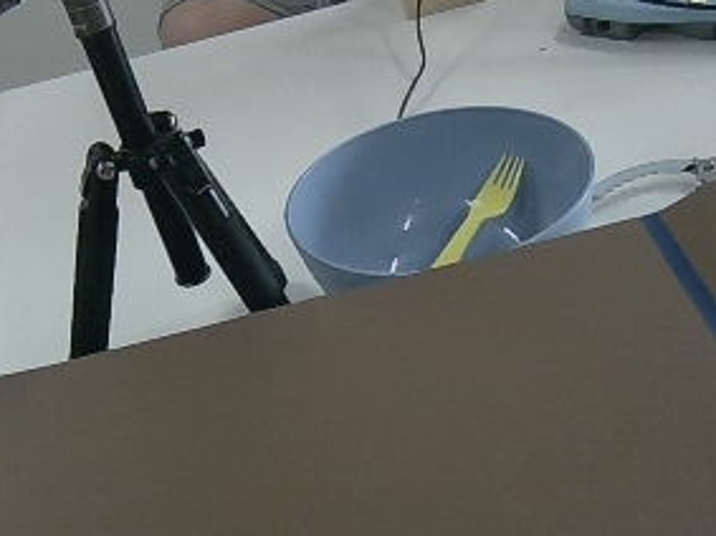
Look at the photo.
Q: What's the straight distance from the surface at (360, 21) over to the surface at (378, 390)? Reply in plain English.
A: From the surface at (360, 21) to the surface at (378, 390) it is 70.7 centimetres.
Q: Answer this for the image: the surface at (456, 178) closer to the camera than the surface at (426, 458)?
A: no
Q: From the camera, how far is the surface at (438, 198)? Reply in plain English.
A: The z-distance from the camera to the surface at (438, 198) is 81.2 centimetres.
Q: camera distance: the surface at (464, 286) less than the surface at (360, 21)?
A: yes
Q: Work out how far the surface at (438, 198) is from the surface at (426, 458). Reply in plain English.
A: The segment joining the surface at (438, 198) and the surface at (426, 458) has a length of 31.0 centimetres.
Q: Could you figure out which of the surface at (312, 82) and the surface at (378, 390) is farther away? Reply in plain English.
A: Of the surface at (312, 82) and the surface at (378, 390), the one with the larger depth is the surface at (312, 82).
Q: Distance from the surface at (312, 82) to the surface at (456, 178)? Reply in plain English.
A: The distance separating the surface at (456, 178) and the surface at (312, 82) is roughly 34.7 centimetres.
